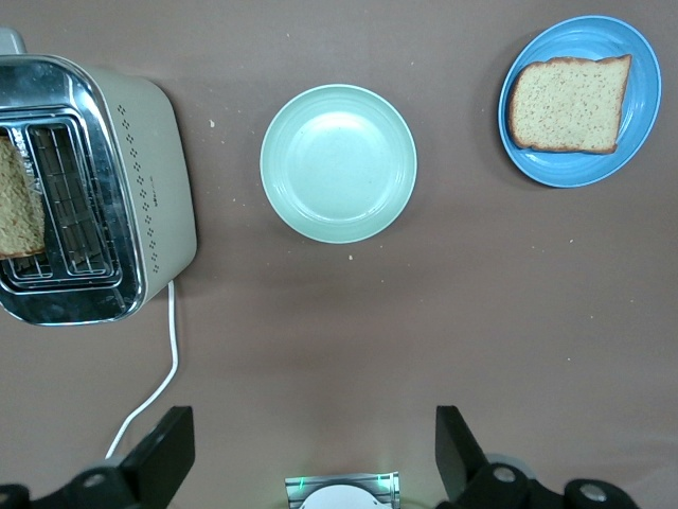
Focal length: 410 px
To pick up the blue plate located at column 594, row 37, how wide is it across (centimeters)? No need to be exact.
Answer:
19
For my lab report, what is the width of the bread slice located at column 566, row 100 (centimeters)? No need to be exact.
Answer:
14
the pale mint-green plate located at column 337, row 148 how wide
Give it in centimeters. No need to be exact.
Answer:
20
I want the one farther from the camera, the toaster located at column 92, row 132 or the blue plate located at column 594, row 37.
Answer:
blue plate
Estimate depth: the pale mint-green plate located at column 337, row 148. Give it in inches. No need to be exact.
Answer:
21
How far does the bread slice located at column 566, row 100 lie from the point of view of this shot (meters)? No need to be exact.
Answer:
0.50
